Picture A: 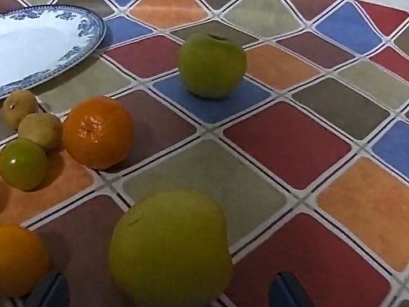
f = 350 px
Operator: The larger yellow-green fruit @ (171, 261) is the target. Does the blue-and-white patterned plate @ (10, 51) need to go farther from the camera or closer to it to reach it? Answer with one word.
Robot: closer
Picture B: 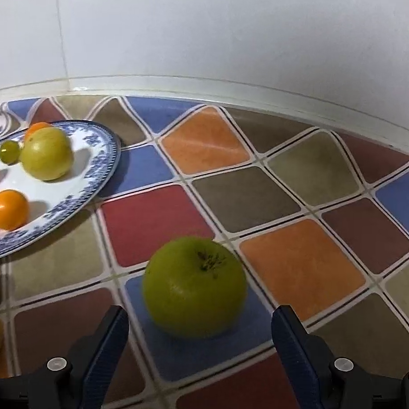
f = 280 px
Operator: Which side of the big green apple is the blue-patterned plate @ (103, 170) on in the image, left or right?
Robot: left
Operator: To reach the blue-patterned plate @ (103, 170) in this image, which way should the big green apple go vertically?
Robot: up
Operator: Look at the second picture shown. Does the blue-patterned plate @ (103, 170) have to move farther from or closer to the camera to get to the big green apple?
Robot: closer
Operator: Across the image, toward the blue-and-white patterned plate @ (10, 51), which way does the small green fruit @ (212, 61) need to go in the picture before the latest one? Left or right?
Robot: left
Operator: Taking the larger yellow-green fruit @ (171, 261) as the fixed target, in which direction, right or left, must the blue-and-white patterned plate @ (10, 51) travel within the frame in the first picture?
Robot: right
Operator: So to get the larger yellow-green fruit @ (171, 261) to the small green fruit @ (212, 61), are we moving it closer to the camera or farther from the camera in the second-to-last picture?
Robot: farther
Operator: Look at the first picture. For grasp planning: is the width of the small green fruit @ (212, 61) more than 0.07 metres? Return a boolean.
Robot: false
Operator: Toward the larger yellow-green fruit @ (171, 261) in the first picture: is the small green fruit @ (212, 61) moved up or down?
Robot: down
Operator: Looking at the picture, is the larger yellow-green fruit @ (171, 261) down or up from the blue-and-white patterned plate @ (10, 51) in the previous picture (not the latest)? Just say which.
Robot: down
